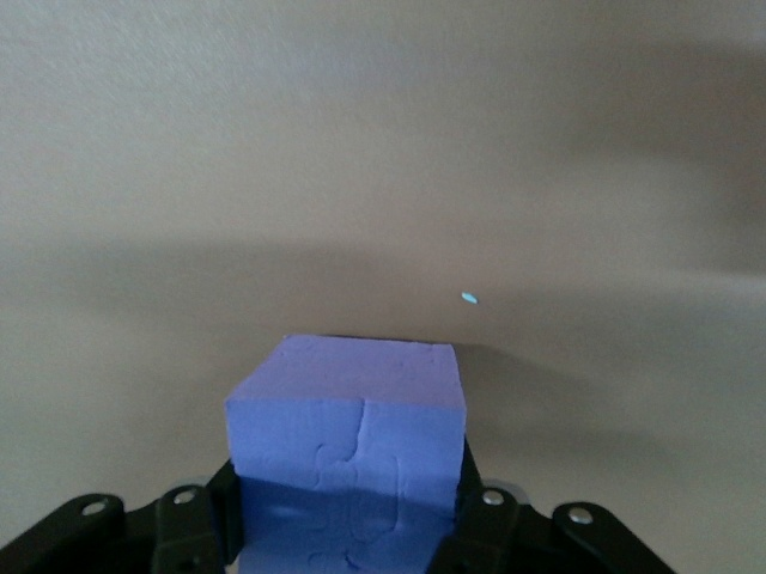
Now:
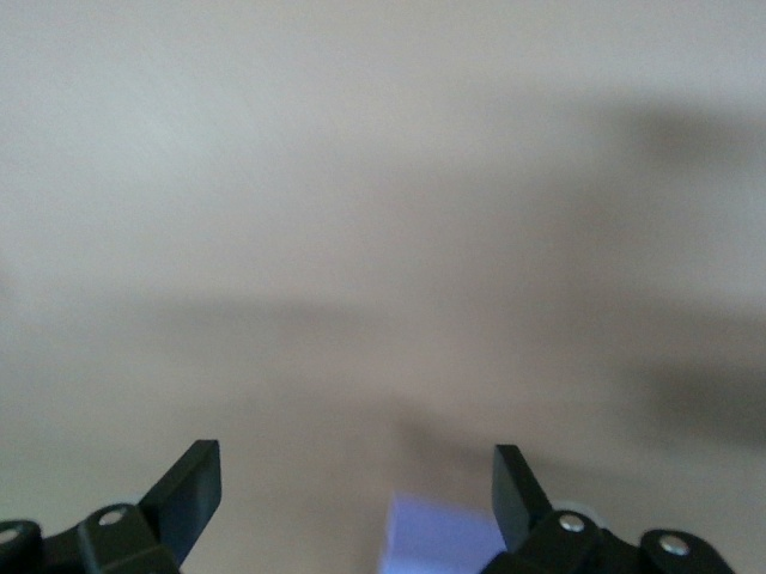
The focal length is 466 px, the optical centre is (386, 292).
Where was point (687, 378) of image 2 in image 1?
[706, 99]
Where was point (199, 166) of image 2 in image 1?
out of view
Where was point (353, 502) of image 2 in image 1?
[236, 328]
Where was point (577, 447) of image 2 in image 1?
[546, 219]
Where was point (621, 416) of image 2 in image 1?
[609, 167]
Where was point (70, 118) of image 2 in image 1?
out of view
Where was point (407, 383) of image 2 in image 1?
[296, 138]
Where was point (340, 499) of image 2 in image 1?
[217, 324]
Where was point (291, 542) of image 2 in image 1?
[158, 391]
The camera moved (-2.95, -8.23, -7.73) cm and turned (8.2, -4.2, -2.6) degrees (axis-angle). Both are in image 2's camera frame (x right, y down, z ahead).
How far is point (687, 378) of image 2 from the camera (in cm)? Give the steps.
Match in image 1: (706, 99)
Lens distortion: small
Without the rotation = (706, 99) rotated by (-8.2, 4.2, 2.6) degrees = (750, 180)
Parallax in y = 180 - 378 = -198 px
Pixels from centre = 180 - 292 = -112 px
Depth = (focal length × move down - pixels from centre × move ahead) / parallax = (466 × (-8.23) - (-112) × (-7.73)) / (-198) = (-3835.18 - 865.76) / (-198) = -4700.94 / (-198) = 23.7 cm
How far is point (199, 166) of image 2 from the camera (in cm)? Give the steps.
Match in image 1: out of view, so can't triangulate
Depth by eye ≈ 25.9 cm
